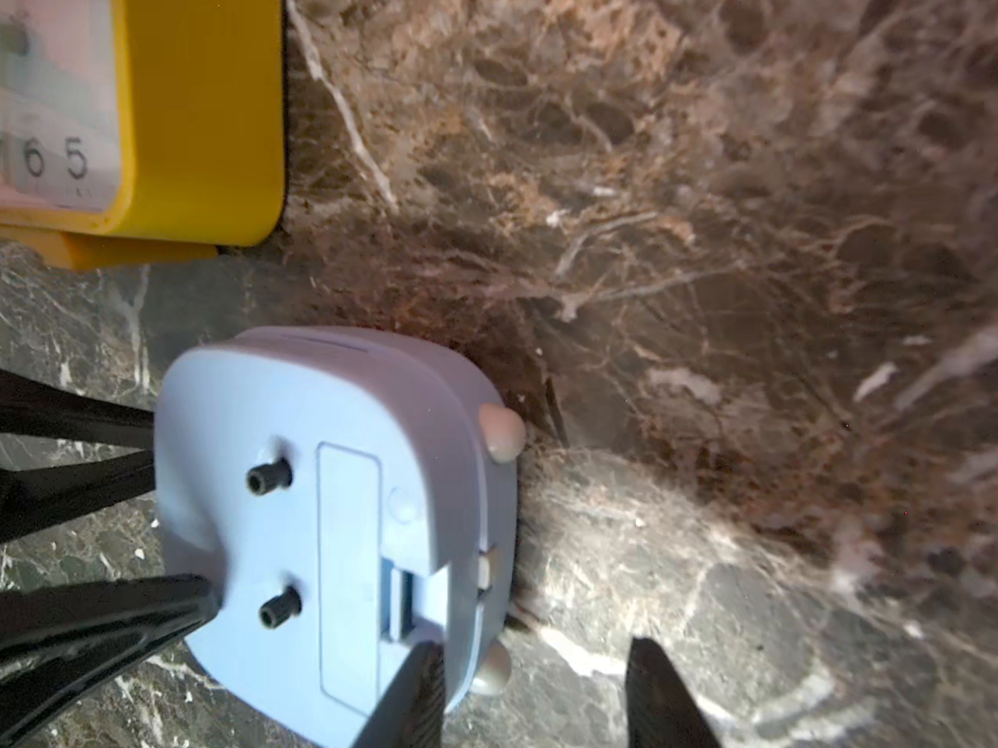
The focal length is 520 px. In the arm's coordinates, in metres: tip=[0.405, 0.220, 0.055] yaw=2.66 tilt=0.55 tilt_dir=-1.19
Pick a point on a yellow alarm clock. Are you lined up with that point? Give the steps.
Yellow alarm clock: at (67, 20)
Spot straight below the gripper: (600, 564)
Gap right in the image ≈ -0.140 m
Gap up in the image ≈ 0.131 m
Image right, in the arm's axes = (cos(yaw), sin(yaw)) = (cos(2.66), sin(2.66)) = (-0.886, 0.463)
Image up, in the arm's axes = (-sin(yaw), cos(yaw)) = (-0.463, -0.886)
Move = gap right * image right + gap up * image up = -0.140 * (-0.886, 0.463) + 0.131 * (-0.463, -0.886) = (0.063, -0.181) m
New position = tip + move = (0.405, 0.220) + (0.063, -0.181) = (0.468, 0.039) m
Distance to move = sqrt(0.063^2 + (-0.181)^2) = 0.192 m
Lined up (within 0.02 m)? 0.192 >= 0.02, so no
